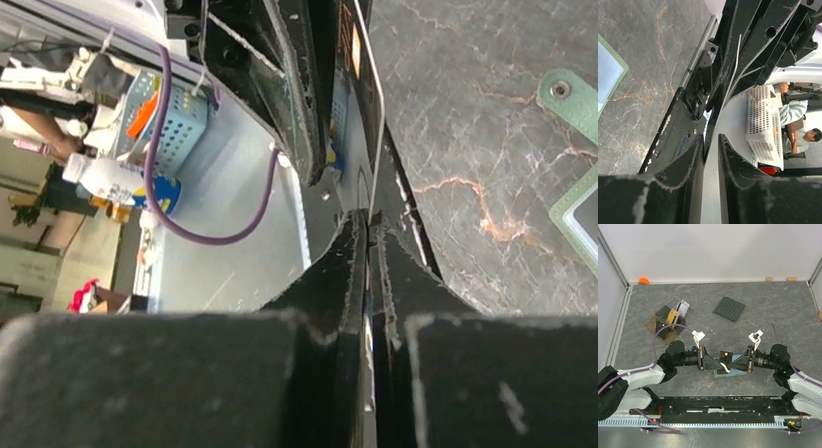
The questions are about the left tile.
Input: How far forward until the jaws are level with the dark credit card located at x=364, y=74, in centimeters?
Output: 3.6 cm
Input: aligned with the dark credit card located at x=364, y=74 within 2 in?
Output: yes
